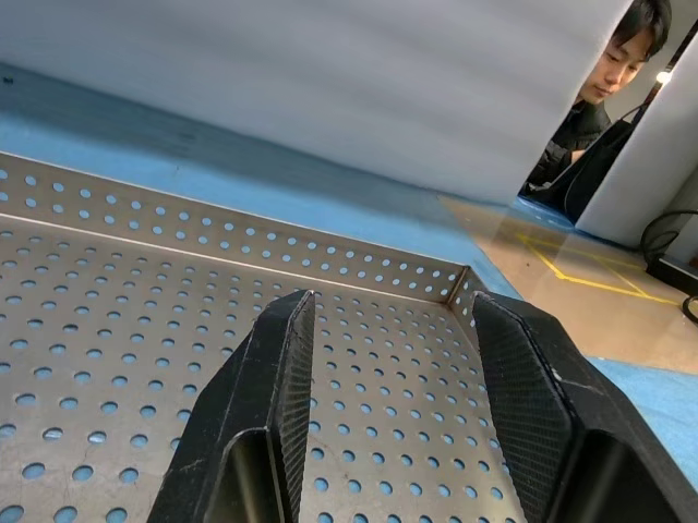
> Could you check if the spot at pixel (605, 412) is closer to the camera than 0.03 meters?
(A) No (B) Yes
A
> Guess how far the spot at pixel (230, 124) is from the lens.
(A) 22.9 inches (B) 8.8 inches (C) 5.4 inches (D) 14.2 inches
A
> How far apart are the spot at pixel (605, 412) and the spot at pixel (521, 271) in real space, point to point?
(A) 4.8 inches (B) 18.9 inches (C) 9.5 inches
B
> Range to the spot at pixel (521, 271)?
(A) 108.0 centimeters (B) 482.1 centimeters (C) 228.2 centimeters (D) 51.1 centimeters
D
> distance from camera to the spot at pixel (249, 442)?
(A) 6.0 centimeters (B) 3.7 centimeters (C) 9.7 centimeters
A
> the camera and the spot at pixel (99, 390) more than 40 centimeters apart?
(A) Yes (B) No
B
